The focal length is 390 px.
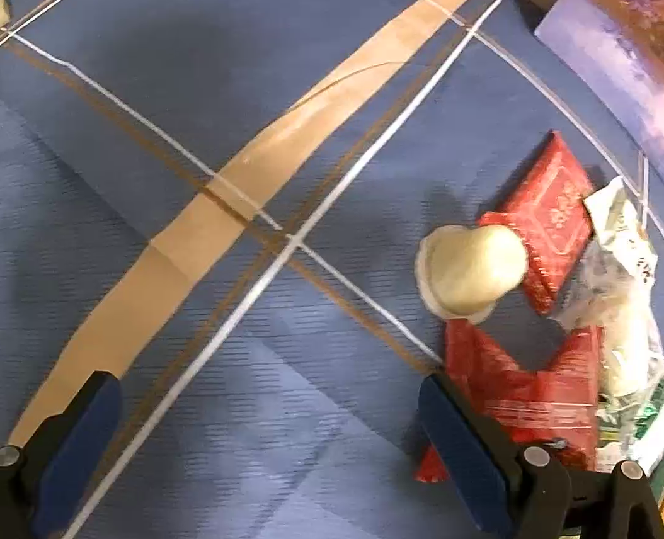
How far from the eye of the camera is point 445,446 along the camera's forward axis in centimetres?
9.4

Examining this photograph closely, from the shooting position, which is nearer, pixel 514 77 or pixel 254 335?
pixel 254 335

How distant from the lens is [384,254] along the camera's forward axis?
0.167 m

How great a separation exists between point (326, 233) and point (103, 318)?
0.098 meters

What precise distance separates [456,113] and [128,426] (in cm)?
22.7

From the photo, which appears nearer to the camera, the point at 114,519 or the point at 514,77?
the point at 114,519

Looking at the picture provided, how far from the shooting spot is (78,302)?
0.129 meters

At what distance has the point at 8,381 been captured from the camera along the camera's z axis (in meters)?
0.111

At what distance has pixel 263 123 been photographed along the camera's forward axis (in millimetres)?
170

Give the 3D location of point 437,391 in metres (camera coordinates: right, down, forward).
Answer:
(0.031, 0.034, 0.103)

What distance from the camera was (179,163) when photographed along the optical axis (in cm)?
15.4

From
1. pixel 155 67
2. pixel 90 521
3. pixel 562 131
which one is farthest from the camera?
pixel 562 131

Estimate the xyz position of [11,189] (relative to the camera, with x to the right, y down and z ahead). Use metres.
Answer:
(-0.146, -0.038, 0.130)

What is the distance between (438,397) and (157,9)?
243mm

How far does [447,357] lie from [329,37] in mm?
183

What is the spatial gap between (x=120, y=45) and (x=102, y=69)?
0.020 m

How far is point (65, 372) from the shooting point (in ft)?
0.395

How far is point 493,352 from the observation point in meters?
0.142

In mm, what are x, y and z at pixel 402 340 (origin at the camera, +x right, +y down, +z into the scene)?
(30, 30, 160)

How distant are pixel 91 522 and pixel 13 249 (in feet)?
0.400

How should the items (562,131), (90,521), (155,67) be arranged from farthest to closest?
(562,131) > (155,67) > (90,521)

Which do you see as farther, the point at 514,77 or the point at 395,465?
the point at 514,77

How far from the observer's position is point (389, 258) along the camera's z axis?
6.60 inches
